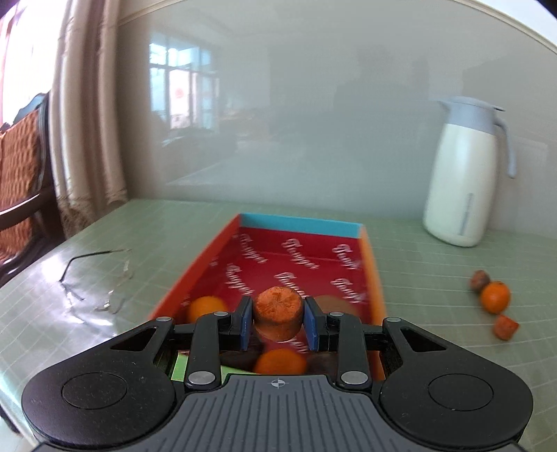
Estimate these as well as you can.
Prompt: Is the brown kiwi near column 328, row 300 less than 170 millimeters away from where the picture was taken? Reply YES or NO.
Response: NO

Prompt: is the camera less than 300 millimeters away from the spot at pixel column 180, row 285
Reply YES or NO.
Response: YES

Prompt: nearer the camera? the orange carrot chunk near column 276, row 313 or the spot at pixel column 133, row 271
Response: orange carrot chunk near column 276, row 313

Prompt: Which is at a greater distance from the camera, the spot at pixel column 332, row 200 or the red box near column 295, row 257?
Response: spot at pixel column 332, row 200

Prompt: What's the camera depth reading for the small brown fruit near column 480, row 280? Measure in mm.
Response: 260

Prompt: Range to the tangerine near column 496, row 296? Measure in mm.
Response: 222

Prompt: Give me the range from the camera to the spot at pixel column 210, row 40. Measure in mm.
Response: 436

Prompt: So how far away from us is the spot at pixel column 400, row 39 in this picture? Measure in mm.
Response: 357

